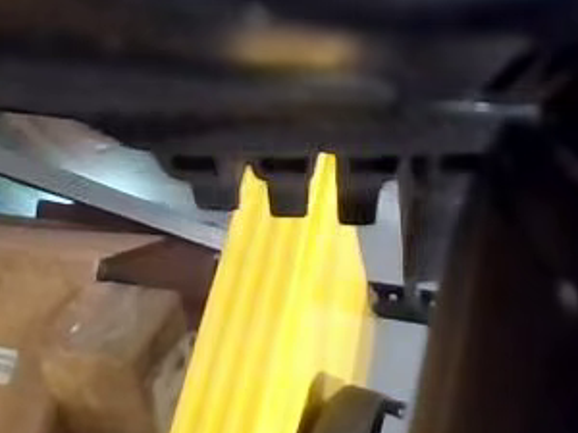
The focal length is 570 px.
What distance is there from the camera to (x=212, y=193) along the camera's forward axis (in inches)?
4.17

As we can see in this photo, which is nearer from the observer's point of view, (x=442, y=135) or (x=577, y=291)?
(x=577, y=291)

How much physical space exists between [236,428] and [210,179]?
7.88 inches

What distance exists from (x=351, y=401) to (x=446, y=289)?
1.129 ft

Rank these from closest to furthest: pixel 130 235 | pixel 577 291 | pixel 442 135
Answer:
pixel 577 291
pixel 442 135
pixel 130 235

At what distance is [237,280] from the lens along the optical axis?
30.1cm

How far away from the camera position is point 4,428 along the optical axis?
47.7 centimetres

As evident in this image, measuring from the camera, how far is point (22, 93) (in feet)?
0.197

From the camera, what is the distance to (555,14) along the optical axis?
0.048m

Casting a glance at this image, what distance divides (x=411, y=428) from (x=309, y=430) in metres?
0.328

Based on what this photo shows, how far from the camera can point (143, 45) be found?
5.5 cm

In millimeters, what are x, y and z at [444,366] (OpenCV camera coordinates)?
(18, 18, 65)

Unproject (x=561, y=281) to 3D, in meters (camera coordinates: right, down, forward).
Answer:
(0.023, 0.006, 0.047)

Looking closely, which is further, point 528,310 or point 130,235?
point 130,235

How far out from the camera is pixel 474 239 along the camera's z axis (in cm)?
6.2

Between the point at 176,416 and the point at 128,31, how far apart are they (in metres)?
0.251

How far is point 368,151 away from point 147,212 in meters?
0.595

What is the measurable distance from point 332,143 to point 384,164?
2.2cm

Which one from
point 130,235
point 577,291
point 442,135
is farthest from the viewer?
point 130,235

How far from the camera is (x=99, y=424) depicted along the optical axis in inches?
19.15

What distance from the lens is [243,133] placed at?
70mm

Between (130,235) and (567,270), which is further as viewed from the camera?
(130,235)

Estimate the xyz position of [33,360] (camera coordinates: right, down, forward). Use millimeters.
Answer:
(-217, 125, 495)
